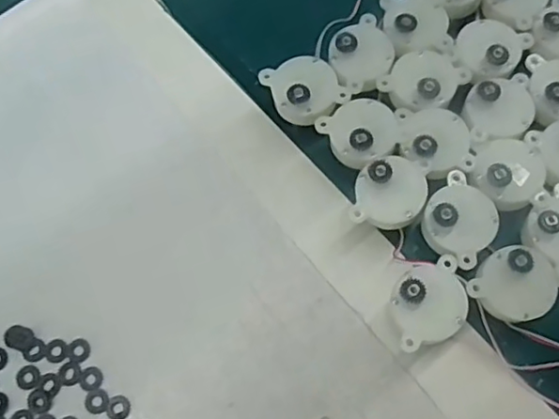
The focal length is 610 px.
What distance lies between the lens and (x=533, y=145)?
28.1 centimetres

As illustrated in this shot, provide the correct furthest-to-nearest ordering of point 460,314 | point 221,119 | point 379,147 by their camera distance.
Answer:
point 221,119
point 379,147
point 460,314

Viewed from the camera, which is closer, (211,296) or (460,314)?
(460,314)

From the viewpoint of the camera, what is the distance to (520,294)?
0.849ft

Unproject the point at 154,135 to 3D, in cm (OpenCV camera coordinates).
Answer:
(-6.5, -3.8, 31.5)

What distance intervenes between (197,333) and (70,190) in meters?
0.098

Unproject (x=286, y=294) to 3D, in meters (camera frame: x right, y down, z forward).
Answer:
(0.003, 0.040, 0.285)

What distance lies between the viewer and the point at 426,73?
0.967 feet

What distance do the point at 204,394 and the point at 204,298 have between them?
0.043 m

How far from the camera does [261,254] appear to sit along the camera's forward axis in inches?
11.51

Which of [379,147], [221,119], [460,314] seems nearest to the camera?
[460,314]

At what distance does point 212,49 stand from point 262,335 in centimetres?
15.7

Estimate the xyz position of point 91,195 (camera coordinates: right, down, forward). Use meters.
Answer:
(-0.093, -0.007, 0.303)

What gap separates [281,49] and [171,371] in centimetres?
17.7

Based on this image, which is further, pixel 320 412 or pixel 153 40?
pixel 153 40

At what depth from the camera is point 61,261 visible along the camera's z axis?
0.961 ft

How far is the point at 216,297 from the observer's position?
0.933 feet

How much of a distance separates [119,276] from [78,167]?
63 millimetres

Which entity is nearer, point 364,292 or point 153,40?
point 364,292

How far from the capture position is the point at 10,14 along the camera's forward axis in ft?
1.130

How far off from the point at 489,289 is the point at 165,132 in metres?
0.176

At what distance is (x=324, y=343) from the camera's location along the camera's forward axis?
0.907 feet

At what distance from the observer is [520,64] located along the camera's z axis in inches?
11.66
